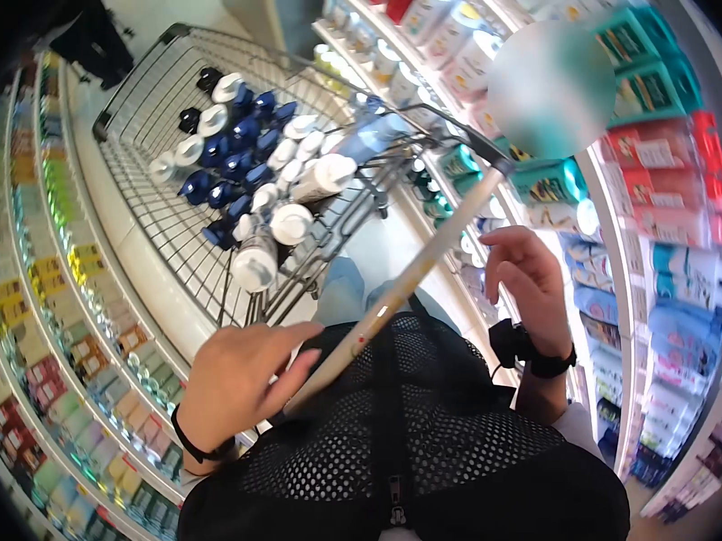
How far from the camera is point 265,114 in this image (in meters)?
0.602

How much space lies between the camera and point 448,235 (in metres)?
0.331

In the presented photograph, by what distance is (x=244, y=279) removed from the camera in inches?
15.51

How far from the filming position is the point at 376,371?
32.9 cm

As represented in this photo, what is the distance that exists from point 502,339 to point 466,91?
0.509 metres

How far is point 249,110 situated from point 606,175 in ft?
2.477

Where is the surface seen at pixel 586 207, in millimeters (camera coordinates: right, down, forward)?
(446, -129, 405)

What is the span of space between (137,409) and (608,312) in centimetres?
173.4

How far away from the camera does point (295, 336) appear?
0.596ft

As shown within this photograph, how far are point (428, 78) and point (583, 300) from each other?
74.8cm

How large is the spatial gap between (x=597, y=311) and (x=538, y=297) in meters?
0.664

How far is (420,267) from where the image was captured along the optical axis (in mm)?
335

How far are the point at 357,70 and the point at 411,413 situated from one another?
3.359 ft

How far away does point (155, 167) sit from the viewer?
50.0cm

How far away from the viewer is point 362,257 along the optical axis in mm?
1532

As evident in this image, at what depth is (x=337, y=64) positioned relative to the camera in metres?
0.841

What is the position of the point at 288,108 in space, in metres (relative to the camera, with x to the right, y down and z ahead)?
(-0.171, -0.374, 0.547)

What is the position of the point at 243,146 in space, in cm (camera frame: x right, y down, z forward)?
(-28.2, -29.6, 57.1)
